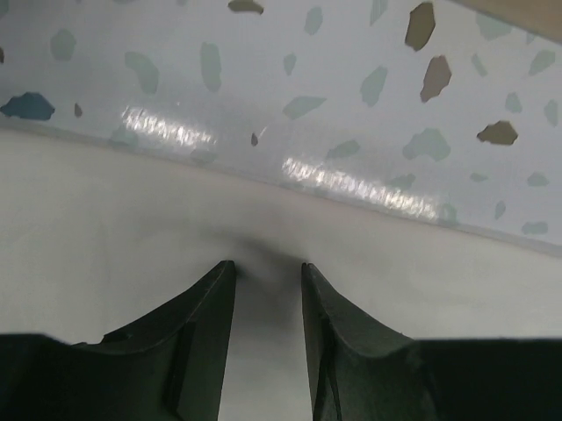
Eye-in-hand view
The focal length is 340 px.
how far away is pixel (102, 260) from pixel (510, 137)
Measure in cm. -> 19 cm
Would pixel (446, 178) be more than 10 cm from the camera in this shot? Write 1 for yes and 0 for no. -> 1
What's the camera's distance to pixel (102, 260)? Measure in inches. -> 6 in
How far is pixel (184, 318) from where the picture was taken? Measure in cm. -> 8 cm
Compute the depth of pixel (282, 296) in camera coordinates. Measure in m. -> 0.16 m
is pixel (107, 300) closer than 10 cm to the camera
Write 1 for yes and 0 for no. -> 0
